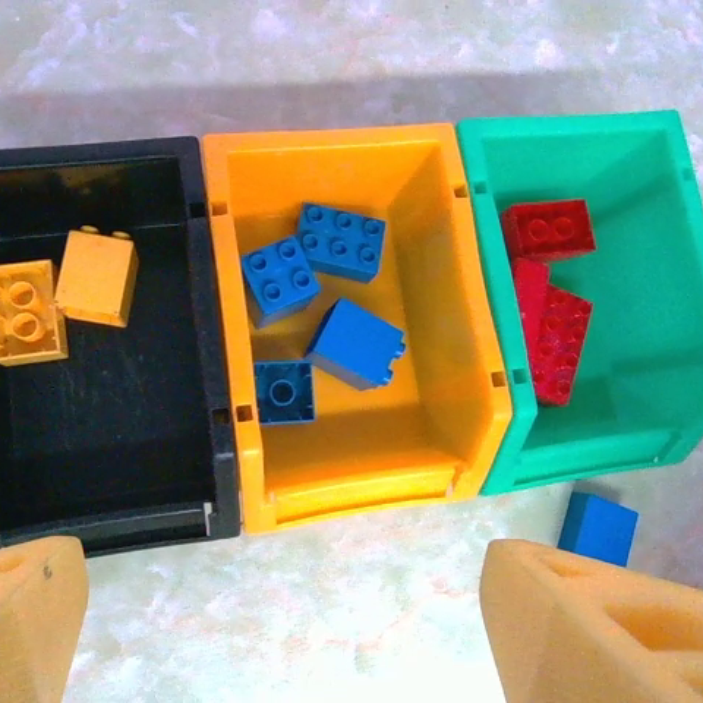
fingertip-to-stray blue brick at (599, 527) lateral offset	Right by 174mm
